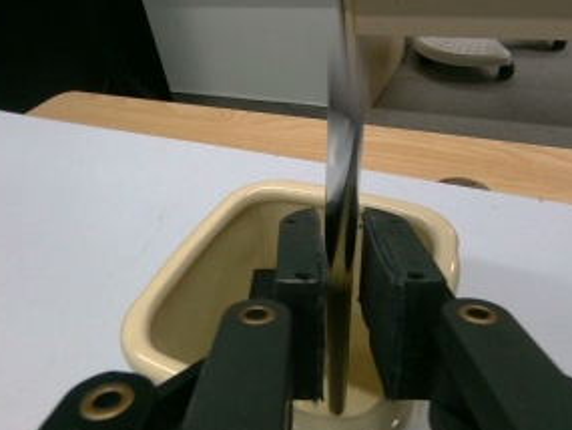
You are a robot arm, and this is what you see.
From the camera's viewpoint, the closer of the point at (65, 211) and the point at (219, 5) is the point at (65, 211).
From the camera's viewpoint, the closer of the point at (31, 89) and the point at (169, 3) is the point at (31, 89).
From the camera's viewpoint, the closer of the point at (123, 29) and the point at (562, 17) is the point at (562, 17).
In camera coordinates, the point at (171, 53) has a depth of 1.59 metres.
